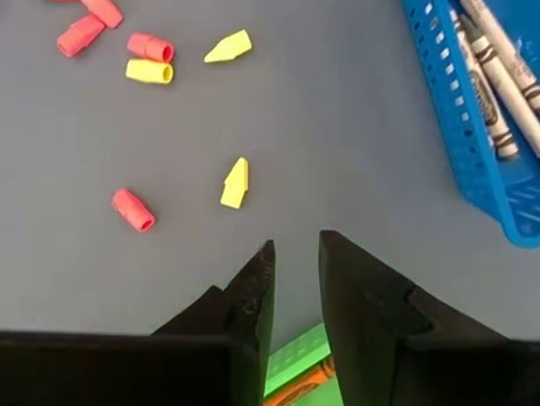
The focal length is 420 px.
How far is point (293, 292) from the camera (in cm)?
21.8
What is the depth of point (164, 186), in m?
0.22
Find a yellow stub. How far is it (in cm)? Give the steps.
Pixel: (149, 71)
Endpoints: (127, 68), (172, 74)
Apparent size = sqrt((172 - 127)^2 + (74 - 68)^2) = 45 px
Physical size: about 2.4 cm
Distance = focal length * physical size / apparent size = 420 * 2.4 / 45 = 22.4 cm
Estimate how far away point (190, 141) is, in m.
0.22
